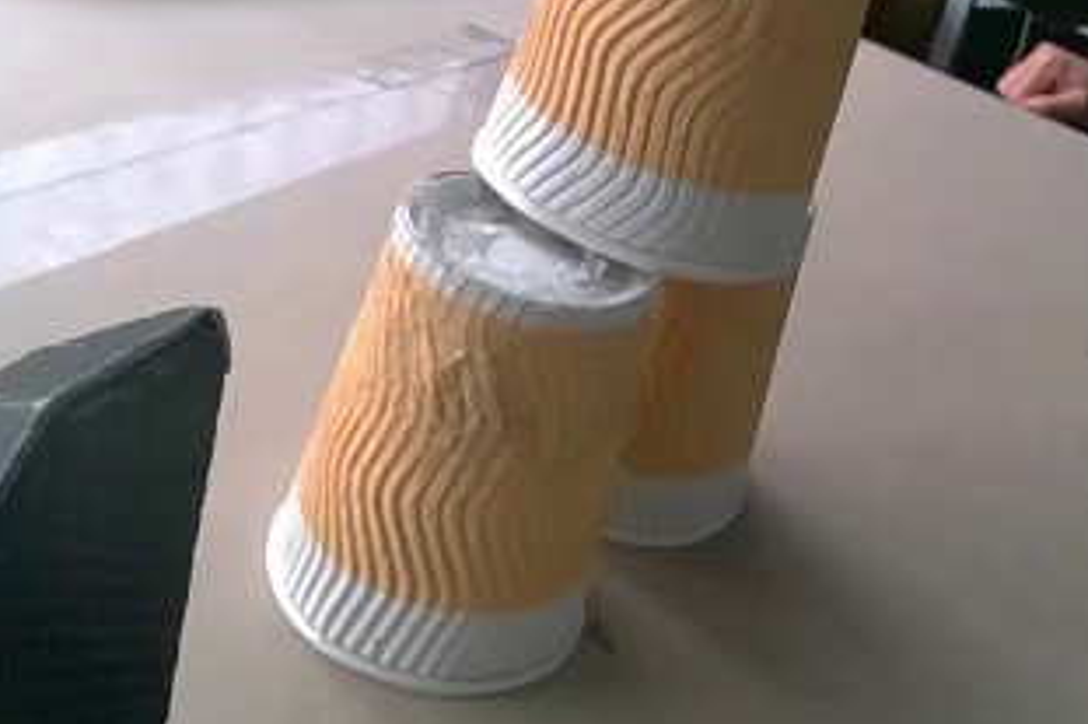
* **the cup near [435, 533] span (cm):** 9.0
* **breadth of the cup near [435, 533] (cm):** 5.7
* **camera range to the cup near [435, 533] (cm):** 25.3
